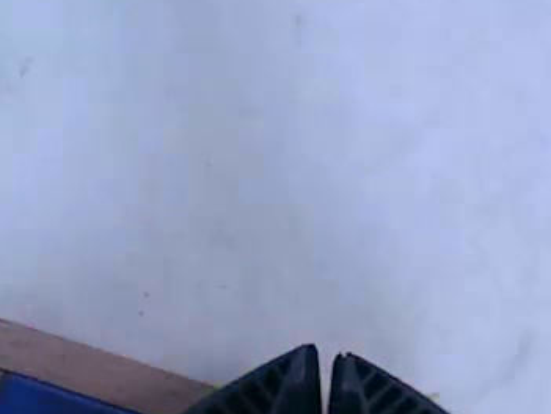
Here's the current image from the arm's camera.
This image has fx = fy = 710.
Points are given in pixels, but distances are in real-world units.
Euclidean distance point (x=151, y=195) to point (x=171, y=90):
29 mm
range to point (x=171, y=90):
186 mm
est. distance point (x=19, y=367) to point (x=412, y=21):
129 mm
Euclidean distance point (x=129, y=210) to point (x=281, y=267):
40 mm
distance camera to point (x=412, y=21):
190 mm
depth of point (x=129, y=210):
176 mm
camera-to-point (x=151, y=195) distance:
177 mm
